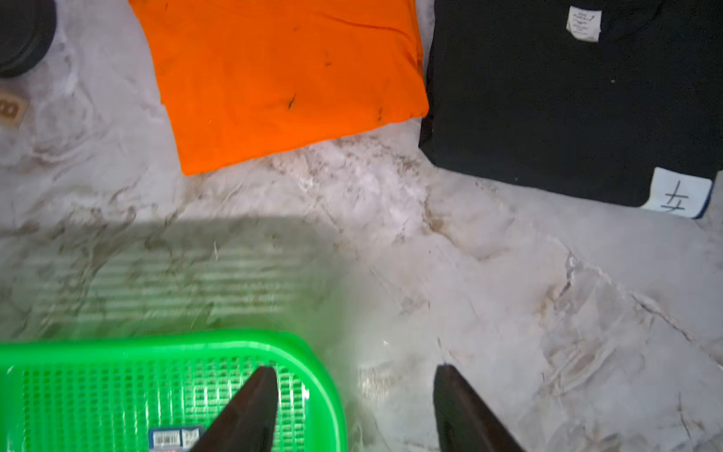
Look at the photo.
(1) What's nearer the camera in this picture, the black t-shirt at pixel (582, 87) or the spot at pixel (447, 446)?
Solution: The spot at pixel (447, 446).
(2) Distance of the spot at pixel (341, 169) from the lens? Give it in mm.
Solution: 289 millimeters.
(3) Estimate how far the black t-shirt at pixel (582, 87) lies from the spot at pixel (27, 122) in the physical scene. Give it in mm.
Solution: 534 millimeters.
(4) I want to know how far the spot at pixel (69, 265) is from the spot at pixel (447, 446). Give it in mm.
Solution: 377 millimeters.
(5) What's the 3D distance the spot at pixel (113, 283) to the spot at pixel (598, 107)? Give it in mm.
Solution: 484 millimeters.
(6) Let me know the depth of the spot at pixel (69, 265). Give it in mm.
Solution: 293 millimeters.
